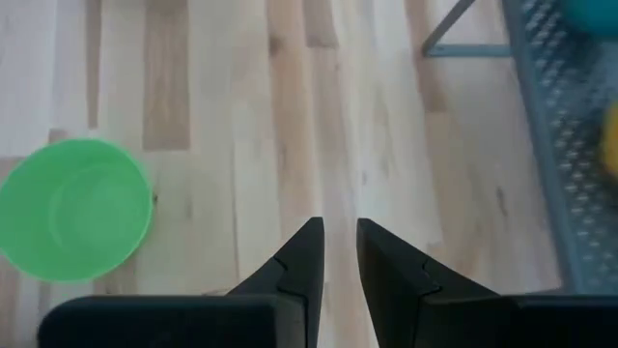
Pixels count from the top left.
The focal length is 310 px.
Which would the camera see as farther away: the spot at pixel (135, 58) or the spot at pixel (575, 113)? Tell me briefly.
I'd go with the spot at pixel (135, 58).
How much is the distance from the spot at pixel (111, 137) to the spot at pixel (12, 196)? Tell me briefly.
Around 91mm, point to point.
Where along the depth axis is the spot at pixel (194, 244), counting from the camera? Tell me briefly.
Depth: 303mm.
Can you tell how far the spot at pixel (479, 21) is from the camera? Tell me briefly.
The camera is 406mm from the spot at pixel (479, 21).
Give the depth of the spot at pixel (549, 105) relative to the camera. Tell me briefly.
231mm, roughly.
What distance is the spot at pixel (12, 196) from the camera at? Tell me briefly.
That's 254mm.
